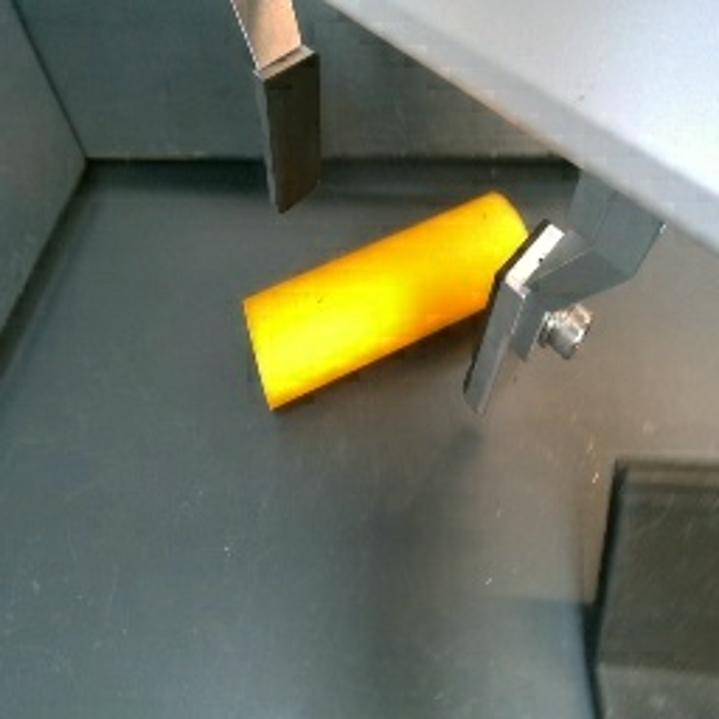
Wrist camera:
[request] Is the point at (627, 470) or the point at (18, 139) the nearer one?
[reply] The point at (627, 470).
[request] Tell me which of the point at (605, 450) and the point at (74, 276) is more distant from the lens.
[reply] The point at (74, 276).
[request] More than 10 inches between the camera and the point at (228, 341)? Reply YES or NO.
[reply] NO.
